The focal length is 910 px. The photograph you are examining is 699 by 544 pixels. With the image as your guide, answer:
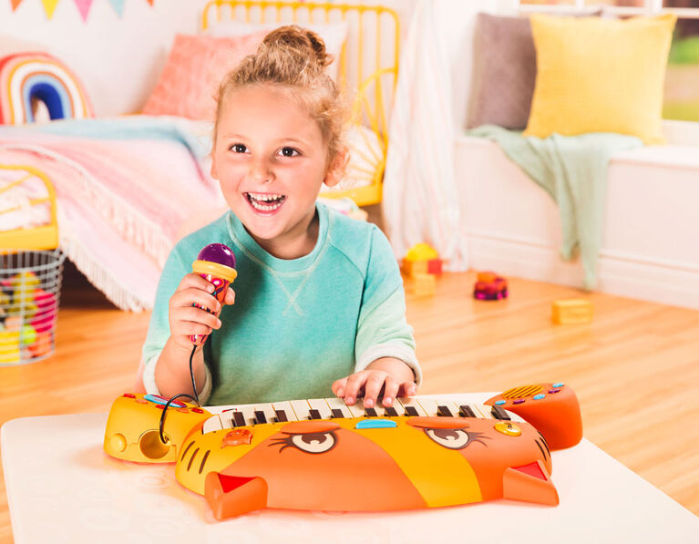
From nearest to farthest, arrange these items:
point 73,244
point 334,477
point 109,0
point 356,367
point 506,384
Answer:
point 334,477
point 356,367
point 506,384
point 73,244
point 109,0

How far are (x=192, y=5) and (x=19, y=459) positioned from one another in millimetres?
3725

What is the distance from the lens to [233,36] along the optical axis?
370cm

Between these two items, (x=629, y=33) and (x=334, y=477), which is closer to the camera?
(x=334, y=477)

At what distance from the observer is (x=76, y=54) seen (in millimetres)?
3797

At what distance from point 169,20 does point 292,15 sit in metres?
0.57

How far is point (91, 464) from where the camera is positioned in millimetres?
718

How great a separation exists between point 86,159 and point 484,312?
4.30 feet

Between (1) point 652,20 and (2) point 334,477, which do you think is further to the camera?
(1) point 652,20

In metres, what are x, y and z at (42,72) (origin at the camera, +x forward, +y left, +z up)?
(3.50, 1.19, 0.77)

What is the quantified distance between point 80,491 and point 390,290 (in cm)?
54

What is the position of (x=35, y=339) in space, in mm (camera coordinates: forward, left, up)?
(2371, 822, -176)

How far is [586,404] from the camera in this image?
6.75 feet

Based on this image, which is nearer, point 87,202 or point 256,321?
point 256,321

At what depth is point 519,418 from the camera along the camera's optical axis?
75 cm

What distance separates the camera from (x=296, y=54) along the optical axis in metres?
1.07

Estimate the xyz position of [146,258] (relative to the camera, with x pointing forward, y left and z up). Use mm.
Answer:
(2762, 619, 42)

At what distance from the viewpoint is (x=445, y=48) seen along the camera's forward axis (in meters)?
3.40

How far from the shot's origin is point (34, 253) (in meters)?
2.95

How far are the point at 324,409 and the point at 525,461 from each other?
0.18 m

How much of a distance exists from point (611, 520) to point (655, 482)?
3.61 feet

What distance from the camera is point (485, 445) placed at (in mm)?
674

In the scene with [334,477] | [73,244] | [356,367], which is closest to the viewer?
[334,477]
